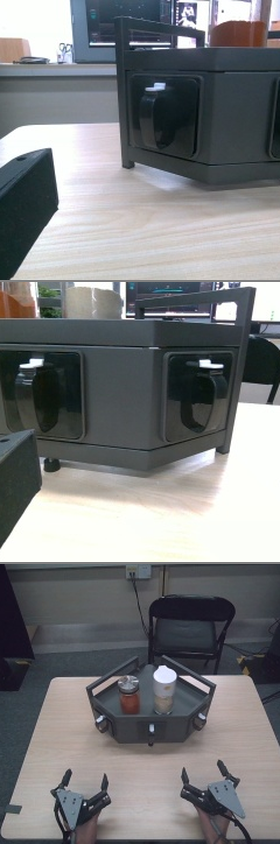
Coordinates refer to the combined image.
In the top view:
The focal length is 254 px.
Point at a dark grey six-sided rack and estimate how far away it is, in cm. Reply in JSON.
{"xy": [249, 117], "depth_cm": 21.0}
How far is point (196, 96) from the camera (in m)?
0.20
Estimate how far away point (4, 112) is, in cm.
152.8
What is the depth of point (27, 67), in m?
1.47
